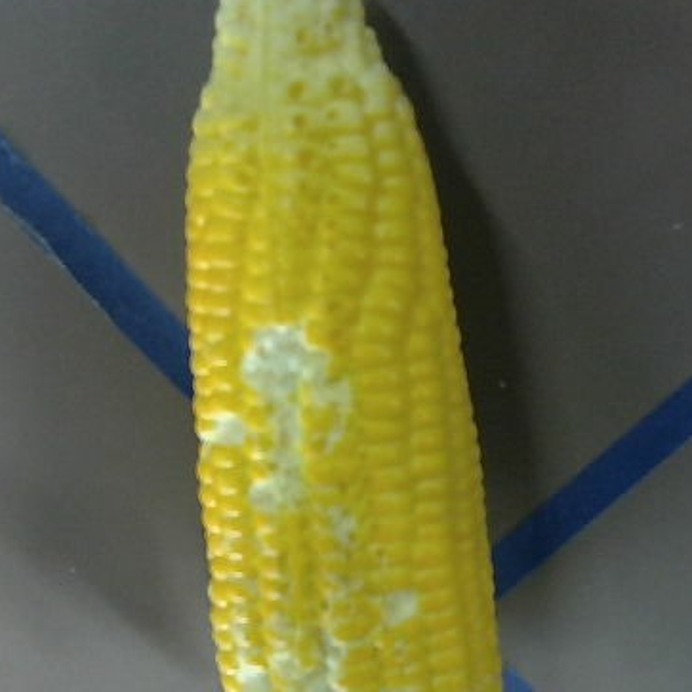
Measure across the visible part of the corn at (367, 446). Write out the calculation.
True size ≈ 4.6 cm
Endpoints: (199, 462), (476, 436)
Apparent size = √((476 - 199)² + (462 - 436)²) = 278 px
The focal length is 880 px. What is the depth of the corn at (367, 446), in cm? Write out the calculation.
Depth = focal length · true size / apparent size = 880 · 4.6 / 278 = 14.6 cm
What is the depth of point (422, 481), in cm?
14.0
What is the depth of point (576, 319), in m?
0.176
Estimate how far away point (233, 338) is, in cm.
13.8
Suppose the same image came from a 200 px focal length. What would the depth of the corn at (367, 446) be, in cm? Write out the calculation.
Depth = focal length · true size / apparent size = 200 · 4.6 / 278 = 3.3 cm
